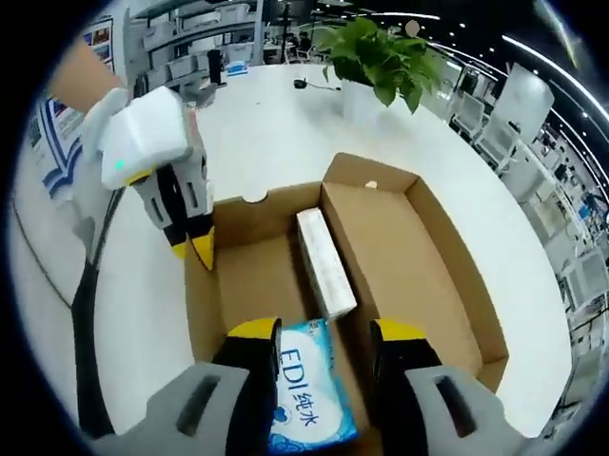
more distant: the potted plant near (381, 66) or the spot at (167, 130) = the potted plant near (381, 66)
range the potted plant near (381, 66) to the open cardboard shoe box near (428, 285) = 47cm
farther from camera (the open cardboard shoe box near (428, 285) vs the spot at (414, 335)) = the open cardboard shoe box near (428, 285)
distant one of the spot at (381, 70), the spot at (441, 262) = the spot at (381, 70)
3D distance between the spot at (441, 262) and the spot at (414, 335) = 19cm
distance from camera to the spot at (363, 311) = 17cm
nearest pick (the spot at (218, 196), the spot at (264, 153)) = the spot at (218, 196)
